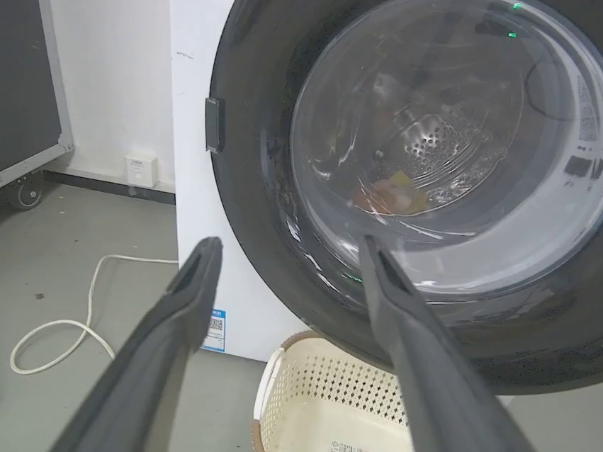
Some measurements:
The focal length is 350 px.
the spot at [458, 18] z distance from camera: 35.3 centimeters
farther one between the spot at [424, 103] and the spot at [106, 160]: the spot at [106, 160]
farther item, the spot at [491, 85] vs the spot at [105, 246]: the spot at [105, 246]
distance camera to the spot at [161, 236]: 99.9 centimeters
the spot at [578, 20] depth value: 31.3 centimeters
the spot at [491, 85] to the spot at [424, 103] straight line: 7.5 centimeters
